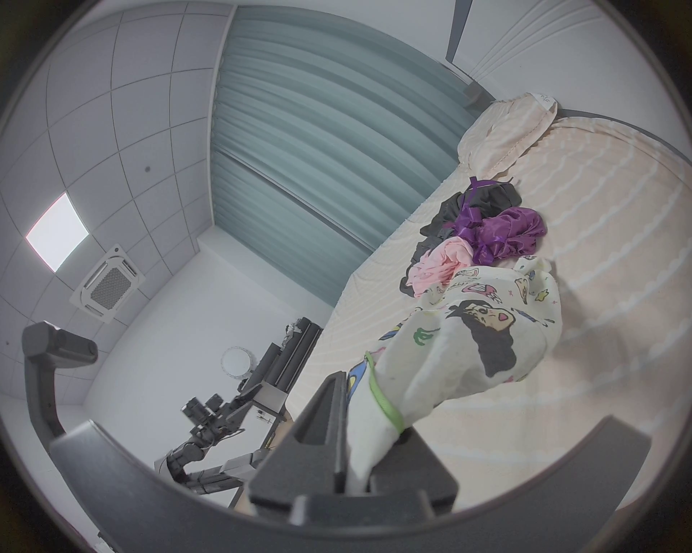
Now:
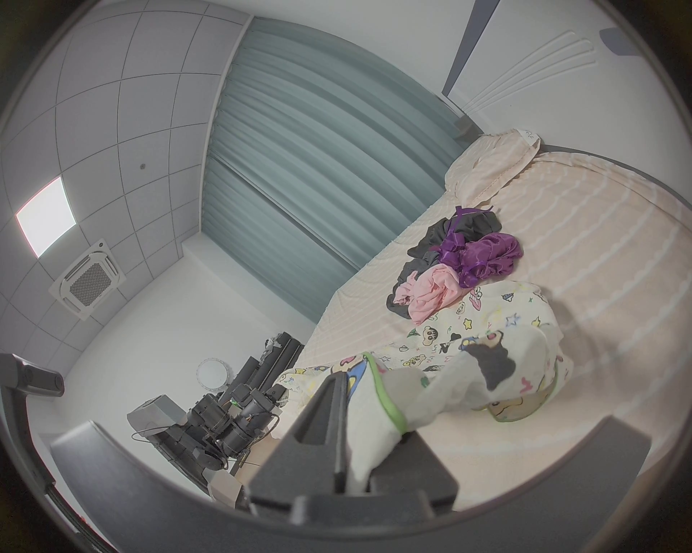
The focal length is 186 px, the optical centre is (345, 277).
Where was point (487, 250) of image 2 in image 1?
[506, 226]
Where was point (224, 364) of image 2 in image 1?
[247, 352]
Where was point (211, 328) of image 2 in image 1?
[232, 317]
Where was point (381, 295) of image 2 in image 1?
[395, 277]
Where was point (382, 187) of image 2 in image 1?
[392, 164]
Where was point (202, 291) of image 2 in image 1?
[221, 282]
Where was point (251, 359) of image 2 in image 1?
[273, 345]
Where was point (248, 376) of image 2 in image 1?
[270, 361]
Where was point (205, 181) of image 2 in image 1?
[212, 175]
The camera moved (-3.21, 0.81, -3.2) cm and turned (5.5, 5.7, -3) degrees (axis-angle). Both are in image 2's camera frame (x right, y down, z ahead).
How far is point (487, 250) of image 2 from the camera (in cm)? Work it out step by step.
Same point in image 1: (506, 226)
Lens distortion: too large to triangulate
Depth by eye ≈ 37.8 cm
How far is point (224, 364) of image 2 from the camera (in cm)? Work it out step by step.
Same point in image 1: (247, 352)
Lens distortion: too large to triangulate
Depth by eye ≈ 244.2 cm
